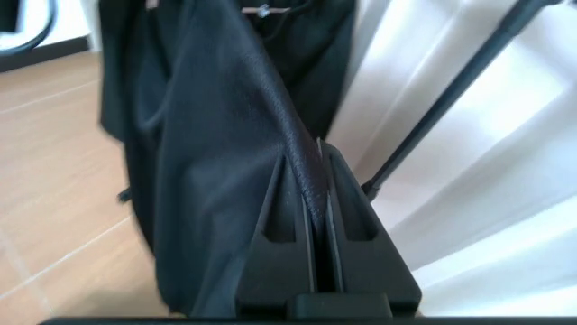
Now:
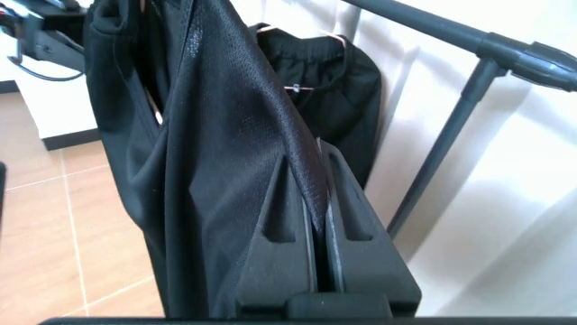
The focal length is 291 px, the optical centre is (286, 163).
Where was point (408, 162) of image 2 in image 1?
[381, 91]
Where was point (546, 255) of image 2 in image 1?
[504, 172]
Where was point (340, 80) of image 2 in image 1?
[316, 0]
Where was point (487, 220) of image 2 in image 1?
[454, 144]
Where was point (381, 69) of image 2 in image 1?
out of view
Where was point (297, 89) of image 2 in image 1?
[266, 12]
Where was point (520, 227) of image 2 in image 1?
[482, 148]
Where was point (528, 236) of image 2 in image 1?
[489, 155]
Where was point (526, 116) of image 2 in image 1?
[515, 42]
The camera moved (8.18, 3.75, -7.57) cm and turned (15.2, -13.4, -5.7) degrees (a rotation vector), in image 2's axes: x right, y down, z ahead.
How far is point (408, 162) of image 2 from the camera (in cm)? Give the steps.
Same point in image 1: (381, 91)
Lens distortion: small
With the camera's turn undone = (381, 91) rotated by (-15.2, 13.4, 5.7) degrees = (464, 180)
Disparity in x = 464 - 408 = 56 px
Pixels from centre = 464 - 286 = 178 px
Depth = (focal length × move right - pixels from centre × move ahead) / disparity = (291 × 8.18 - 178 × (-7.57)) / 56 = (2380.38 - (-1347.46)) / 56 = 3727.84 / 56 = 66.6 cm
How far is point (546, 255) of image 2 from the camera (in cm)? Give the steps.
Same point in image 1: (504, 172)
Lens distortion: too large to triangulate
Estimated depth ≈ 49.3 cm
